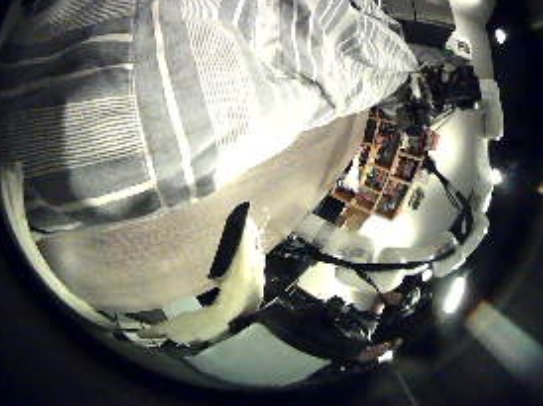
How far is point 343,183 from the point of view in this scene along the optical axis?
1.666 m

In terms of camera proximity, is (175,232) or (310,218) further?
(310,218)

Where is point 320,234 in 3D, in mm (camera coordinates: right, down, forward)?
(154, 112, 521)

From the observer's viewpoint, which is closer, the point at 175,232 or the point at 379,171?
the point at 175,232

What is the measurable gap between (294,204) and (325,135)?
149mm

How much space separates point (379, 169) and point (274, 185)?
251.0cm

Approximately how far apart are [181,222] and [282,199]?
15.9cm

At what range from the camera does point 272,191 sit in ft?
0.711

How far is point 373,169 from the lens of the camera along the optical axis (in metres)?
2.123

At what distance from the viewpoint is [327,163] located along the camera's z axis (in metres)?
0.359

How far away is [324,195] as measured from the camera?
48.4 centimetres

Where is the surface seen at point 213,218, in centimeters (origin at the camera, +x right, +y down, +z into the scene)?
(-5.9, 2.0, 15.9)

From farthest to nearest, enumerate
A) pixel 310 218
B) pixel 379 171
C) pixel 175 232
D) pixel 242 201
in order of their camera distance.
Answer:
pixel 379 171, pixel 310 218, pixel 242 201, pixel 175 232

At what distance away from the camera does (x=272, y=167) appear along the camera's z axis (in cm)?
18.4

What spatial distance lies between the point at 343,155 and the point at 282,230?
323 millimetres

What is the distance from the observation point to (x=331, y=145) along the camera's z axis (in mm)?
324

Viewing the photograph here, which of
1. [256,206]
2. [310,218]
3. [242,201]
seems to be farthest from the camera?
[310,218]

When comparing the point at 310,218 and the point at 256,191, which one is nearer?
the point at 256,191

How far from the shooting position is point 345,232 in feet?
1.681

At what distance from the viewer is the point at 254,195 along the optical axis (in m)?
0.189

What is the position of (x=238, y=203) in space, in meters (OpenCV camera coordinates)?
(-0.036, 0.001, 0.175)

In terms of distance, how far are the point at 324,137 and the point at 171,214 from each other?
27.0cm

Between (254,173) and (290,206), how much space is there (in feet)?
0.504
